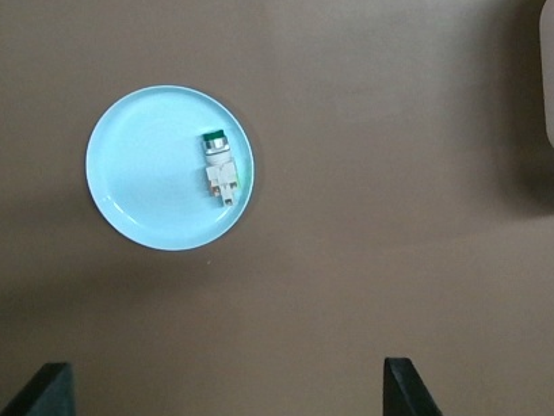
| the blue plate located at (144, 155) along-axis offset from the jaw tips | 427 millimeters |
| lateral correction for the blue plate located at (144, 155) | left |
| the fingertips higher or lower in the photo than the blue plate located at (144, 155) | lower |
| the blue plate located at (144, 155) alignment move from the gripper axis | 124 millimeters to the left, 46 millimeters up |
